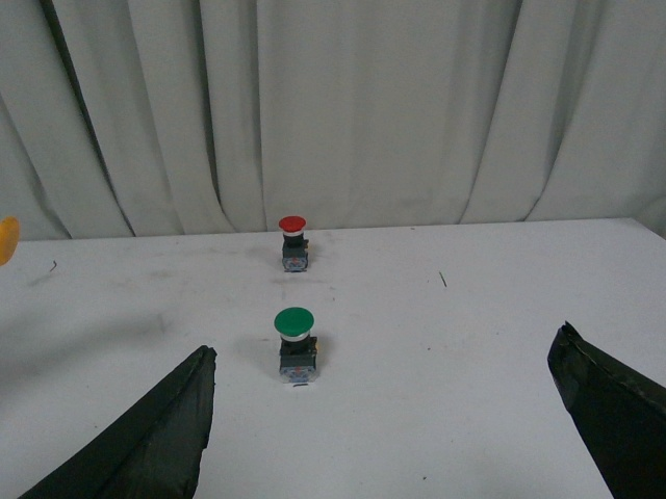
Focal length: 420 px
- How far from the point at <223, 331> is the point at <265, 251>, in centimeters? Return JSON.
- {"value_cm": 18.8}
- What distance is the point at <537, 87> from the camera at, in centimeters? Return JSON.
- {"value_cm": 57.0}
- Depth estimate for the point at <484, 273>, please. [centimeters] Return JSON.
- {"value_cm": 58.9}
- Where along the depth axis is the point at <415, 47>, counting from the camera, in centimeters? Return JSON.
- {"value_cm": 53.7}
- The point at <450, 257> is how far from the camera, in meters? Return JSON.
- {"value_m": 0.629}
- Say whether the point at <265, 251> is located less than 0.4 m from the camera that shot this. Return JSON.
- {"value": false}
